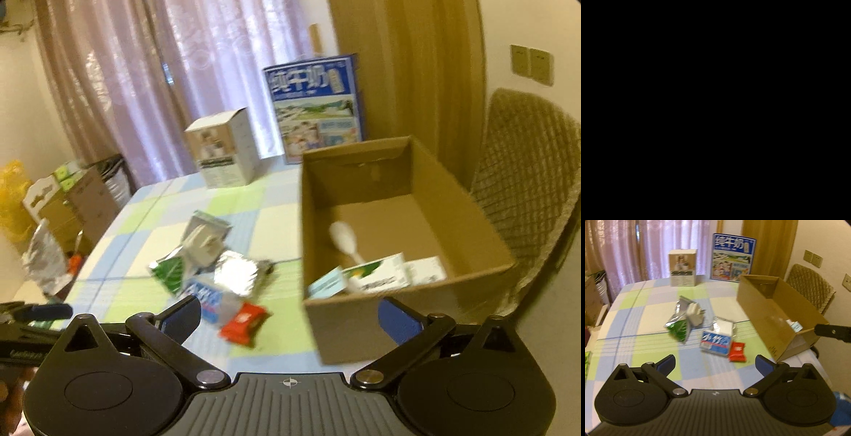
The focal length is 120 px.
distance to the silver foil pouch near (724, 325) minus distance to the open cardboard box near (776, 313) (millimetres) = 81
depth at pixel (733, 294) (millimetres) = 590
distance from camera to the blue-and-white pack near (716, 342) (millimetres) = 326
depth offset the white plug near (694, 314) relative to the red packet near (737, 352) (millimetres) = 53
